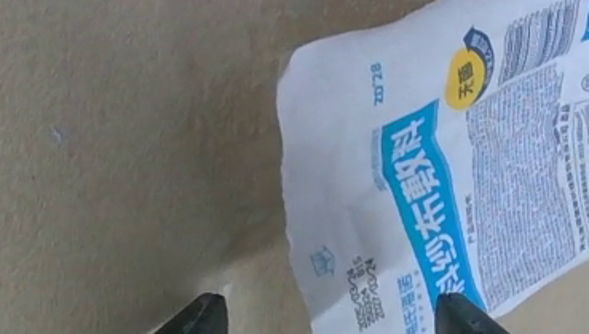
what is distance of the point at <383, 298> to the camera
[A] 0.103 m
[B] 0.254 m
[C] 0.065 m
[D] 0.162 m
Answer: [D]
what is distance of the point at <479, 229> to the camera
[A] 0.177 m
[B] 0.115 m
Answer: [A]
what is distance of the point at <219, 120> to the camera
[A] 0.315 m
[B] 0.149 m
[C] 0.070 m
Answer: [B]
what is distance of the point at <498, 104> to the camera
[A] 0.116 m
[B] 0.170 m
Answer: [B]
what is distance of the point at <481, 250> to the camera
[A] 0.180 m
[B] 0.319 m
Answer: [A]
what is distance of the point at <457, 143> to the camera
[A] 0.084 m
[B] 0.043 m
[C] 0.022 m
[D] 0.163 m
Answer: [D]
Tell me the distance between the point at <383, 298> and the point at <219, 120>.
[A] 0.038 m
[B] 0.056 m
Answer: [B]
